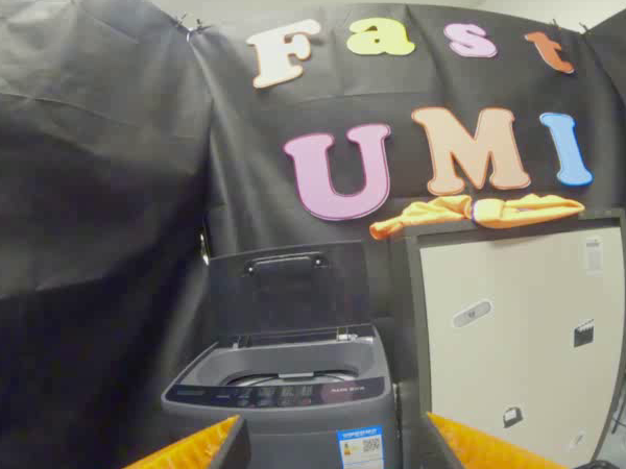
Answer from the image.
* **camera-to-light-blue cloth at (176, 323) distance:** No light-blue cloth in view.
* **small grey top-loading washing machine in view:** Yep.
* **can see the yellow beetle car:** Nope.
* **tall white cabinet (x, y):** (521, 342)
